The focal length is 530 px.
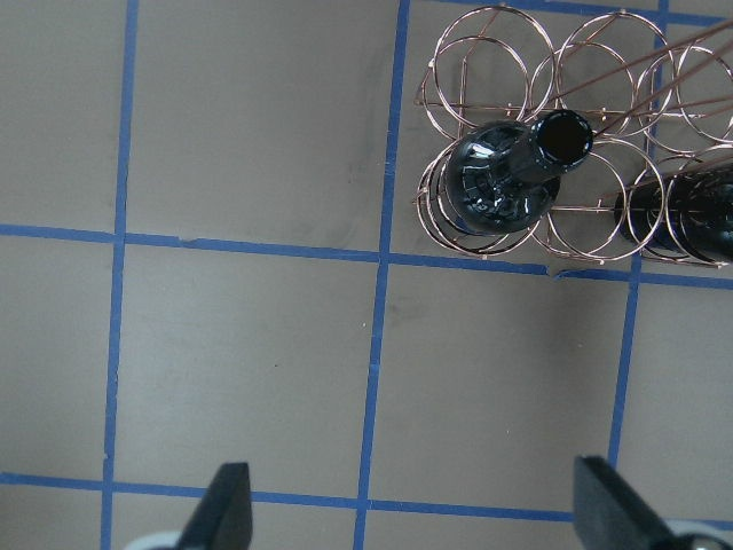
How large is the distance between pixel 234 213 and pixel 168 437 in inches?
8.73

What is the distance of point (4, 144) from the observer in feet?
1.572

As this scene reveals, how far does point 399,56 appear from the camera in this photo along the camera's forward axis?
18.87 inches

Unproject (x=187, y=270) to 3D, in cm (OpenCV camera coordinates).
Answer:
(-17.2, 0.0, 49.1)

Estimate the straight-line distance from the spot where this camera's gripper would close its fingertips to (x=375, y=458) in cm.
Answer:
36.9

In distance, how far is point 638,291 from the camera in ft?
1.641

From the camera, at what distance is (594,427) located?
0.510m

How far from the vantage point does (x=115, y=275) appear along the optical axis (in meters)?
0.490

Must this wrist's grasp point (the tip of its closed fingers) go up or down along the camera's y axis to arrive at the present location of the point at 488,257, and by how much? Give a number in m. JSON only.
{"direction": "up", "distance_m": 0.073}

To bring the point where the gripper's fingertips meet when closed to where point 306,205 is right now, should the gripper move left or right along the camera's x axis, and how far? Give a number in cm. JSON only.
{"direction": "left", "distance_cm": 7.2}

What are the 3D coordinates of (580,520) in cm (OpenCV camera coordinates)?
(5.5, 6.7, 14.1)

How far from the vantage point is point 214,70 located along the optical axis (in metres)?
0.477

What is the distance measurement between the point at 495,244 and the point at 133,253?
32.8cm

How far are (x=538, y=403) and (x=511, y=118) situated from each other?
27.0cm

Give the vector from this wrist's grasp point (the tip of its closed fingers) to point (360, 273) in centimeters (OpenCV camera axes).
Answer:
(-2.3, -5.8, 33.5)

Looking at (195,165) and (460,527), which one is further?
(460,527)

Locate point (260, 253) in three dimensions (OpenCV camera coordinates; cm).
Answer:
(-10.4, -1.6, 49.1)

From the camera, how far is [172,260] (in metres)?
0.490

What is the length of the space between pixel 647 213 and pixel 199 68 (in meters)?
0.405

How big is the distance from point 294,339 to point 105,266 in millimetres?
187

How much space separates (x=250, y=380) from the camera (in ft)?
1.642

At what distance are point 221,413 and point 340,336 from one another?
135 millimetres

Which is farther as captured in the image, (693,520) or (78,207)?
(693,520)

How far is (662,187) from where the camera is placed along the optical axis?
1.282ft
